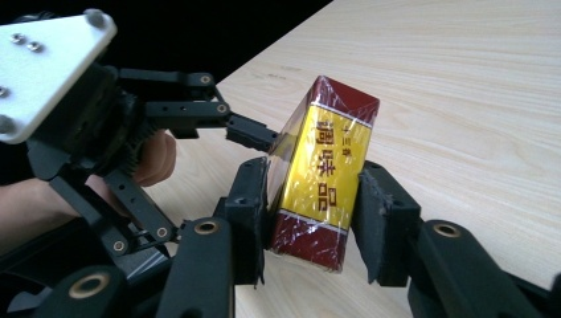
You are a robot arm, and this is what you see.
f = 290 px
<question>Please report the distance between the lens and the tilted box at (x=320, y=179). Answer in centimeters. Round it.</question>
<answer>9 cm</answer>
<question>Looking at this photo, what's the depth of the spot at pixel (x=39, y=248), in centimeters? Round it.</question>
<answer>36 cm</answer>
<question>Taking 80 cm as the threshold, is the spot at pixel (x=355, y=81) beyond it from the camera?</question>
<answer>Nope</answer>
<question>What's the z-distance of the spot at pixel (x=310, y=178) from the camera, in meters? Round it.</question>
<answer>0.09 m</answer>
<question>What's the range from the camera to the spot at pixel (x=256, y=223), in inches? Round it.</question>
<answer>3 in</answer>
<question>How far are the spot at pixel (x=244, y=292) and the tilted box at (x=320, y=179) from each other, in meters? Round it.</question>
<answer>0.16 m</answer>
